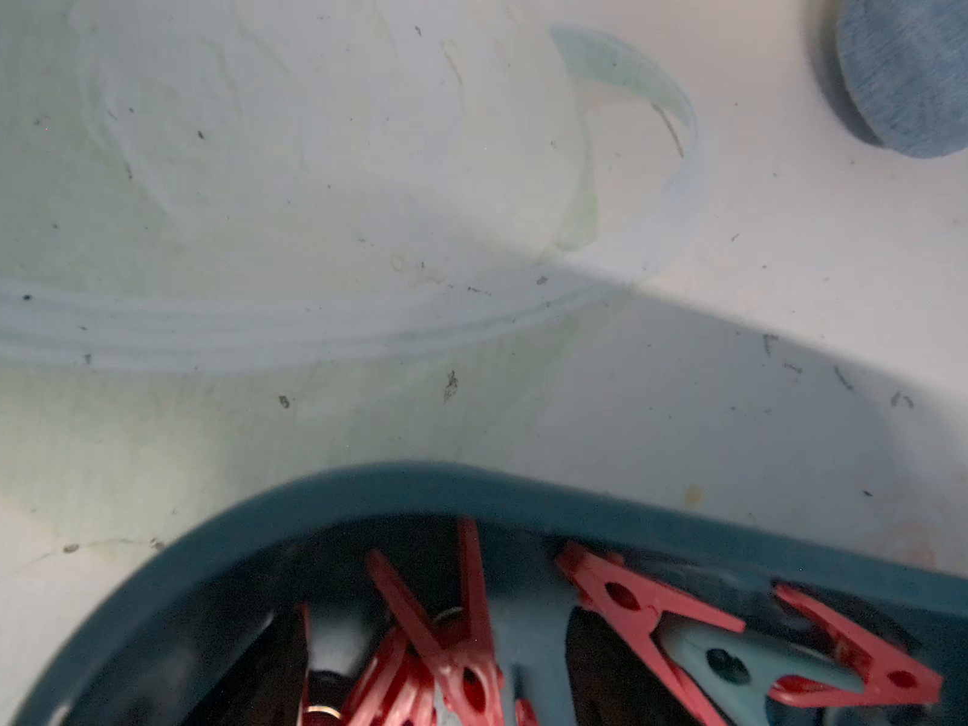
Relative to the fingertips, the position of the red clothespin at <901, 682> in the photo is lower.
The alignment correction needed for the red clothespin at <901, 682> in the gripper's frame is 13.8 centimeters right and 3.9 centimeters down.
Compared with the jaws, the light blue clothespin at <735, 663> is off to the right.
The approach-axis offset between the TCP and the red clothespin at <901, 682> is 0.8 centimeters.
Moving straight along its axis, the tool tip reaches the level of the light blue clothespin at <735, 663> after 0.7 centimeters.
